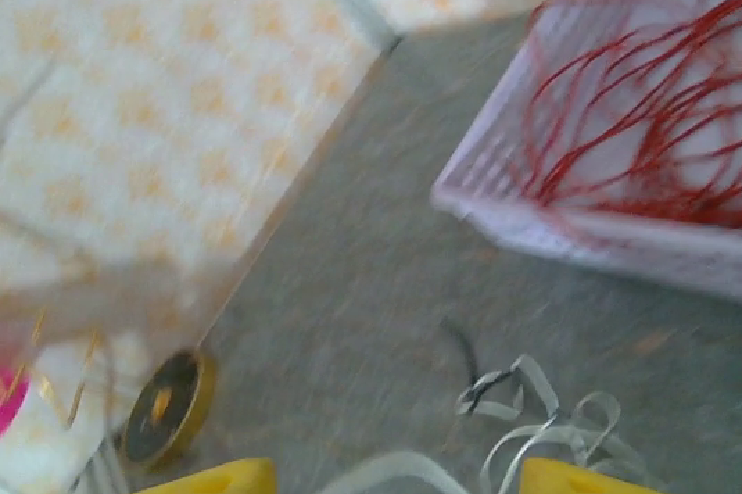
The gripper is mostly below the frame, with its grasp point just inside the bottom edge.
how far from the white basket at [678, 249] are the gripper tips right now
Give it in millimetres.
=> 222
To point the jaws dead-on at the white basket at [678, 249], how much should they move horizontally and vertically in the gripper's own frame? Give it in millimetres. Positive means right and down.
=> (136, 28)
